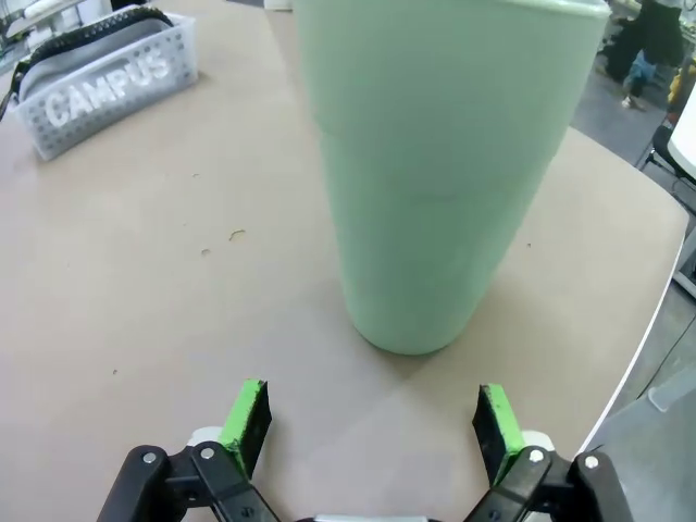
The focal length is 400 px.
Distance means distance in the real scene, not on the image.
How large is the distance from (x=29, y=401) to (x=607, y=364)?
13.12 inches

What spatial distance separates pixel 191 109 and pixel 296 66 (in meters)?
0.126

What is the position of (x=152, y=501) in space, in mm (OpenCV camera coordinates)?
(-45, 55, 76)

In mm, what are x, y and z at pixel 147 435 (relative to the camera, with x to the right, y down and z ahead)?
(-97, 81, 171)

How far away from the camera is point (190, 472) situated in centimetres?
8.9

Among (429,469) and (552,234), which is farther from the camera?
(552,234)

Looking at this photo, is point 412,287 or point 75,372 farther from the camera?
point 75,372

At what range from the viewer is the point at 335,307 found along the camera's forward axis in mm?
202

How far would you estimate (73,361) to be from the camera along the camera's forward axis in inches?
8.08

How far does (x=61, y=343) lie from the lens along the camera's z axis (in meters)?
0.216

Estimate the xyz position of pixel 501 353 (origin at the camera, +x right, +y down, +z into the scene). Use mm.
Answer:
(74, 37, 170)

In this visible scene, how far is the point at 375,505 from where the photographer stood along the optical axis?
0.139m

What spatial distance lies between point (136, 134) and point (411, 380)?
379 millimetres

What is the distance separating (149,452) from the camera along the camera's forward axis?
8.9 cm

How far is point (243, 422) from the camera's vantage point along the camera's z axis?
0.113 m

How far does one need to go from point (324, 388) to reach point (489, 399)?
82 millimetres

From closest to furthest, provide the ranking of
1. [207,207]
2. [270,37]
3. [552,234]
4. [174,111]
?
1. [552,234]
2. [207,207]
3. [174,111]
4. [270,37]

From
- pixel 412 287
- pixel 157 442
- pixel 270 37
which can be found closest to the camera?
pixel 412 287

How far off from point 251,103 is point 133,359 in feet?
0.896

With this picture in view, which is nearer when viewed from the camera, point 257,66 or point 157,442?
point 157,442

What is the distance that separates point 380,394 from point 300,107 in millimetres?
272

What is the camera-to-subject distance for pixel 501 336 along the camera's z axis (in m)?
0.176

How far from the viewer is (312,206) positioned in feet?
0.831
